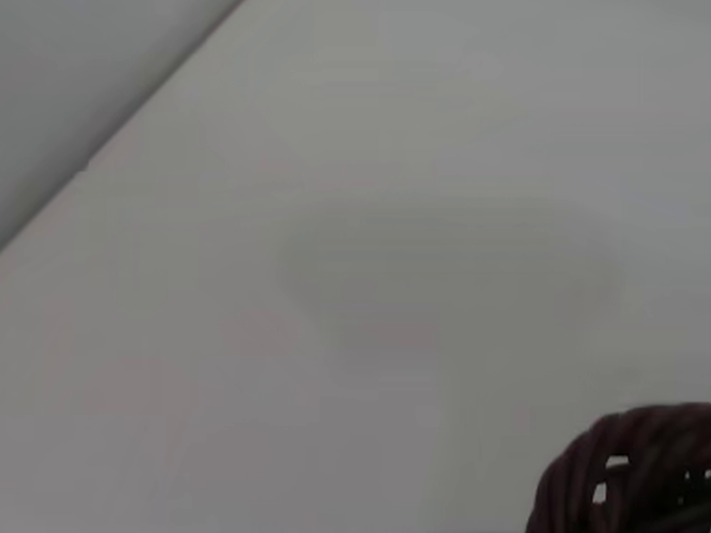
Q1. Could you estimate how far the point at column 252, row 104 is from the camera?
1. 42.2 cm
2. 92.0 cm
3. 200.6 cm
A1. 1

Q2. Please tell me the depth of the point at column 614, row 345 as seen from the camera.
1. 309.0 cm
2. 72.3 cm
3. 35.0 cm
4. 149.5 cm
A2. 3

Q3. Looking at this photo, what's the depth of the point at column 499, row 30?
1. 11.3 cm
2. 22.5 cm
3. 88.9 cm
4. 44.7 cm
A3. 4

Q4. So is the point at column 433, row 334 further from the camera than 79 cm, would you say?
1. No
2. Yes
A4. 1

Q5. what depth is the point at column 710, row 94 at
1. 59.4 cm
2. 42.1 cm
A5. 2

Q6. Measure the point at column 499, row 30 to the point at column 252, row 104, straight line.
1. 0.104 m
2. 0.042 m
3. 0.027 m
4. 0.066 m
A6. 1

